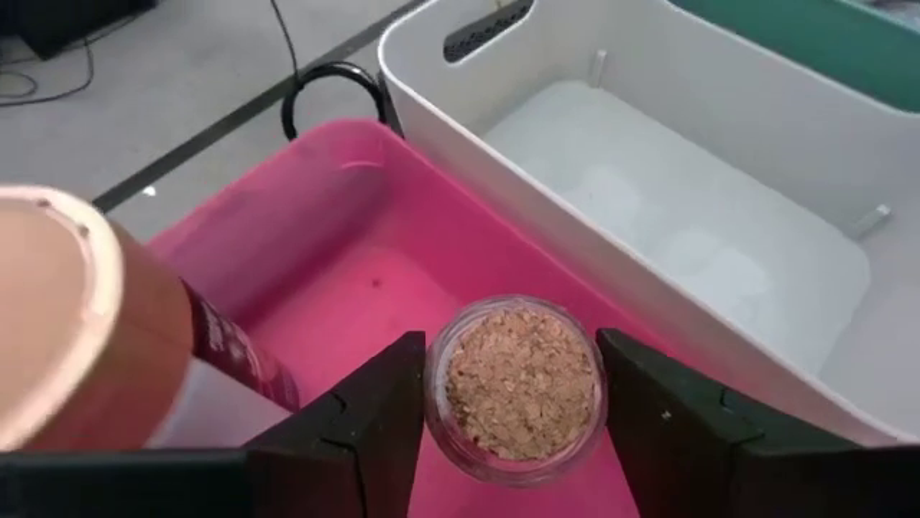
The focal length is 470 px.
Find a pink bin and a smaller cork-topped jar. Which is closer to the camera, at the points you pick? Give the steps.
Pink bin: pixel (342, 249), depth ≈ 20.0 cm
Smaller cork-topped jar: pixel (515, 382), depth ≈ 9.0 cm
Depths: 9.0 < 20.0
Closer: smaller cork-topped jar
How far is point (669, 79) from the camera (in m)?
0.222
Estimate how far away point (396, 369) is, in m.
0.083
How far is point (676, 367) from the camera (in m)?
0.083
